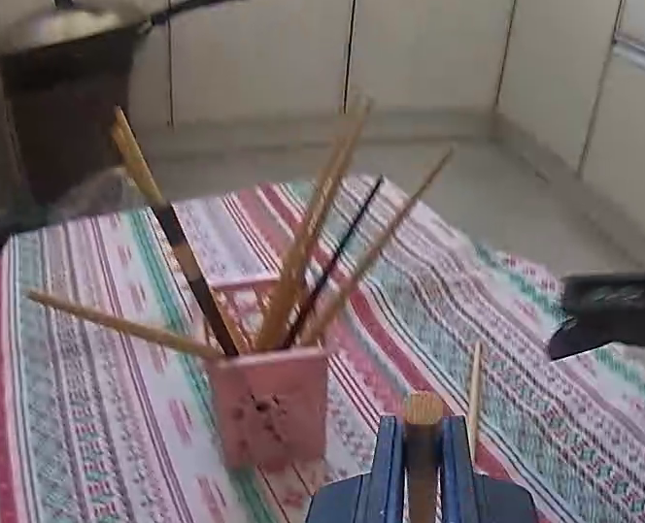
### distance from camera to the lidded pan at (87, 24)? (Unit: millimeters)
882 millimeters

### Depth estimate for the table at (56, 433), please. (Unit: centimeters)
38.7 centimeters

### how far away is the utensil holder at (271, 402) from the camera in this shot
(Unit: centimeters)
34.1 centimeters

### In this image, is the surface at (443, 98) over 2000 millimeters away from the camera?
No

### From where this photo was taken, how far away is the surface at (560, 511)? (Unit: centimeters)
33.6 centimeters

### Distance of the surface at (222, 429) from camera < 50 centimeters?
Yes

